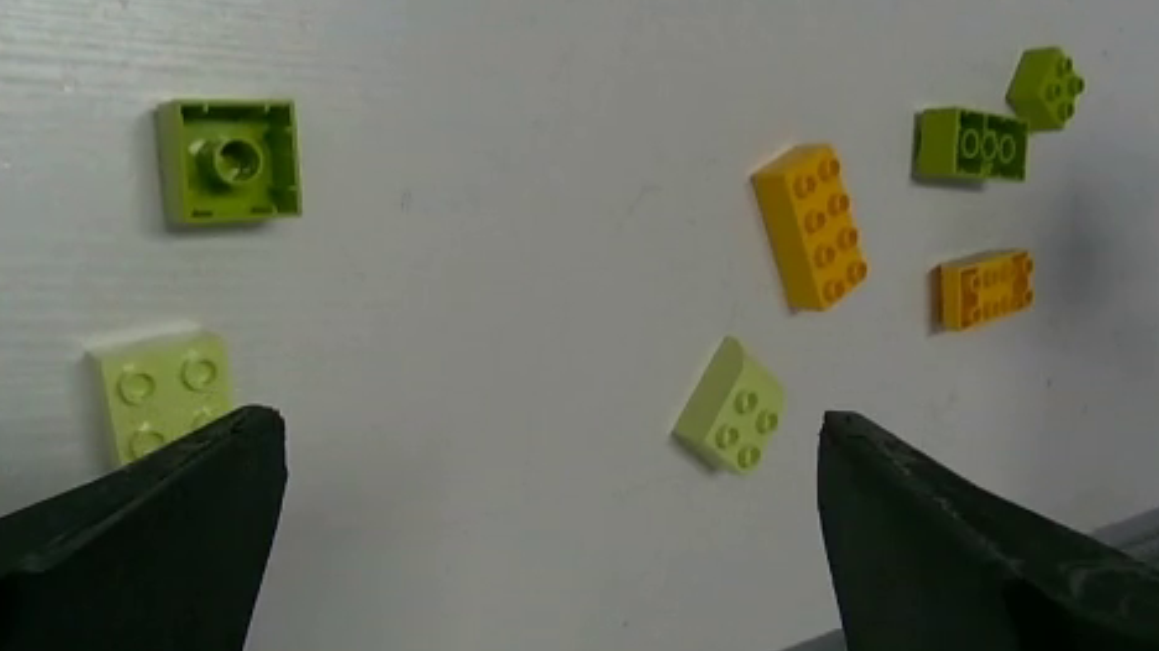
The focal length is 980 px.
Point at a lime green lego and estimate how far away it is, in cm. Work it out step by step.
Position in the image: (229, 152)
Opposite edges: (162, 165), (295, 155)
Size in the image = sqrt((295 - 162)**2 + (165 - 155)**2) = 133 px
Real size ~ 3.5 cm
Distance from the camera = focal length * real size / size in the image = 980 * 3.5 / 133 = 25.8 cm
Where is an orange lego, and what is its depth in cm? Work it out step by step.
Position in the image: (801, 189)
Opposite edges: (788, 149), (835, 303)
Size in the image = sqrt((835 - 788)**2 + (303 - 149)**2) = 161 px
Real size ~ 6.7 cm
Distance from the camera = focal length * real size / size in the image = 980 * 6.7 / 161 = 40.8 cm
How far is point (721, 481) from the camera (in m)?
0.413
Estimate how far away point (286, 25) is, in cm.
28.2
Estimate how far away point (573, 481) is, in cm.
36.4
